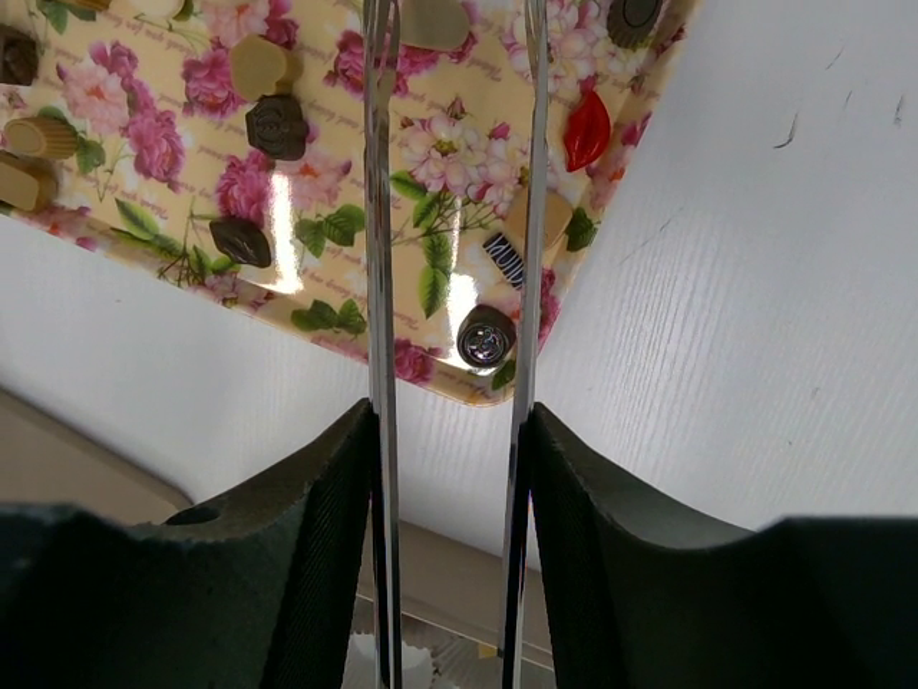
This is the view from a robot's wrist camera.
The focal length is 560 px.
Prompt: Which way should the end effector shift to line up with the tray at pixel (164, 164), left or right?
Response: Left, judging by the image.

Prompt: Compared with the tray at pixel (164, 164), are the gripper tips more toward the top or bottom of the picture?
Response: The gripper tips are nearer the bottom of the picture than the tray at pixel (164, 164).

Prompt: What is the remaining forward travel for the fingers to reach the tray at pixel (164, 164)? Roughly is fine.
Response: About 15 cm, forward only.

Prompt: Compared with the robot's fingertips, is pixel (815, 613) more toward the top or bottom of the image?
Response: Pixel (815, 613) is closer to the bottom edge than the robot's fingertips.

